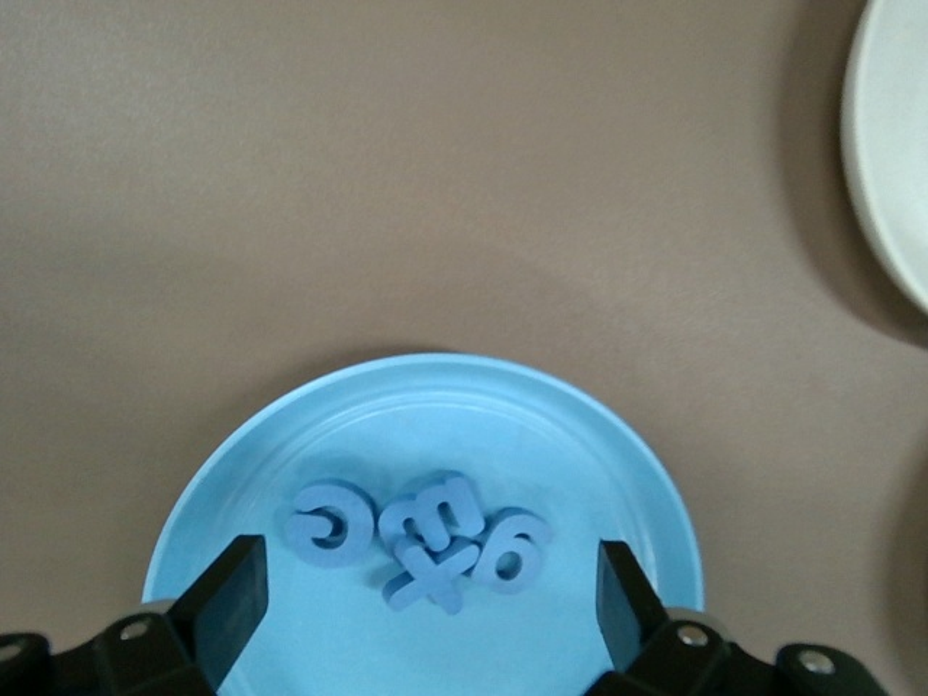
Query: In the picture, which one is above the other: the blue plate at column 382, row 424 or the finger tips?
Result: the blue plate at column 382, row 424
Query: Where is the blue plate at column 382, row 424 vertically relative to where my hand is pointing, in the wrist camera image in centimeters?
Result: up: 3.4
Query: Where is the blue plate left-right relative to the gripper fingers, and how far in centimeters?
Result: left: 2.1
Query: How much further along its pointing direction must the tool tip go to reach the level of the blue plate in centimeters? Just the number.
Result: 4.0
